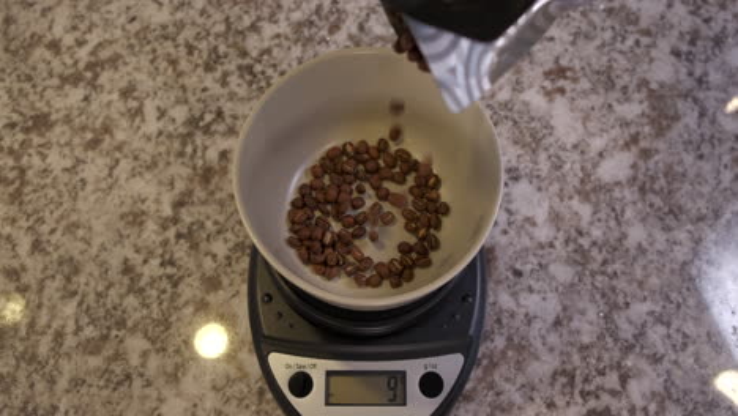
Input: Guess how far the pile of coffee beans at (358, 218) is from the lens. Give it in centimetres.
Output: The camera is 49.3 centimetres from the pile of coffee beans at (358, 218).
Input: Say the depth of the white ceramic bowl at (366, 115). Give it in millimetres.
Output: Depth: 497 millimetres.
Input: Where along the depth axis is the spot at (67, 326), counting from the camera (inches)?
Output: About 18.3 inches from the camera.
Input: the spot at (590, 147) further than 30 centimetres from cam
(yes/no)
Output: Yes
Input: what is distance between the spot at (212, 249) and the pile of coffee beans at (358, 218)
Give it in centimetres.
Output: It's about 8.5 centimetres.
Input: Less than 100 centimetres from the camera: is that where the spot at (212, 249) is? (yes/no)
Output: Yes
